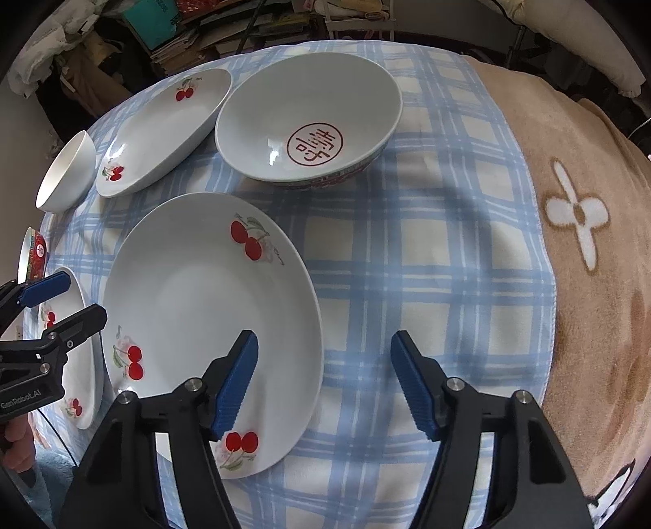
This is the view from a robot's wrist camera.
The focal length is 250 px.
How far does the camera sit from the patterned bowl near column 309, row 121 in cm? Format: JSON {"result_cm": 16.6}
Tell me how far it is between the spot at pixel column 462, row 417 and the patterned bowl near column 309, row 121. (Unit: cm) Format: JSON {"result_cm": 19.7}
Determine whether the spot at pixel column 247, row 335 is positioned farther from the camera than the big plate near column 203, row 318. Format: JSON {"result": false}
